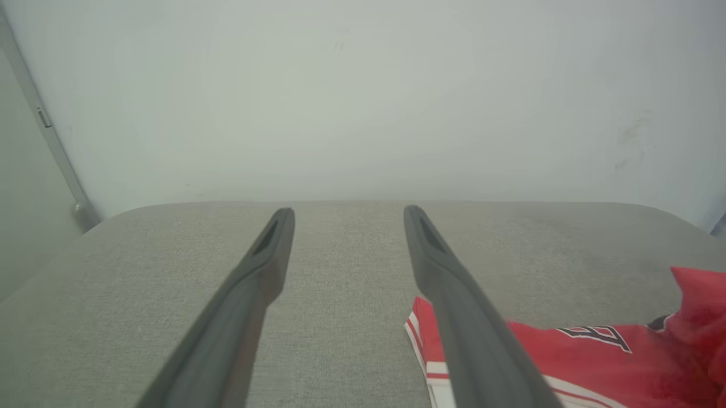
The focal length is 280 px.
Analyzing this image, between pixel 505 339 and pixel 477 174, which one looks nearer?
pixel 505 339

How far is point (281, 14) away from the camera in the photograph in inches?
20.66

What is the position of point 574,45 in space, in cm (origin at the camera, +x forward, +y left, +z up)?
(57.9, -45.9, 32.1)

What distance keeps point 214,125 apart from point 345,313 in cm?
53.8

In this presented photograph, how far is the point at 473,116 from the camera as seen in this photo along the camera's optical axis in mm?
639

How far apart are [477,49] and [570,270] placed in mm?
459

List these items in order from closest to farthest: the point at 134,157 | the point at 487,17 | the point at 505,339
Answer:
the point at 505,339 < the point at 487,17 < the point at 134,157

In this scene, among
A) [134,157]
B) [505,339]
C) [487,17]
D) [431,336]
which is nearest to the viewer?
[505,339]

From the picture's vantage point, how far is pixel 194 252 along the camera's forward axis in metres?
0.36

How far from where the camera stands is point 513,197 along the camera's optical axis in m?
0.75

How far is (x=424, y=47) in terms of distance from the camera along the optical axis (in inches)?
22.25

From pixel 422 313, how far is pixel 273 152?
51.7cm

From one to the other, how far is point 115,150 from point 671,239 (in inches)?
44.59

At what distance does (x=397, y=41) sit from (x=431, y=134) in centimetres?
21.3

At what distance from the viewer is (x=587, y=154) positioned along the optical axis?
703mm

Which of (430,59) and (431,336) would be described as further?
(430,59)

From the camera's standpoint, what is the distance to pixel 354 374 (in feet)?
0.78

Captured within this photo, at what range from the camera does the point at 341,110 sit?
24.30 inches

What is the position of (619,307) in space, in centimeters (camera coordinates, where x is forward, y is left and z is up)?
(30.2, -29.3, -12.9)

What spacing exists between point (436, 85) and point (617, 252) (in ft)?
1.44

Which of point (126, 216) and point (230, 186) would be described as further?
point (230, 186)

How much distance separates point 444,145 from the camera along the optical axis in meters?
0.67

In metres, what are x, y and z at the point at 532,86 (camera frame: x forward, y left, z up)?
(0.615, -0.383, 0.242)
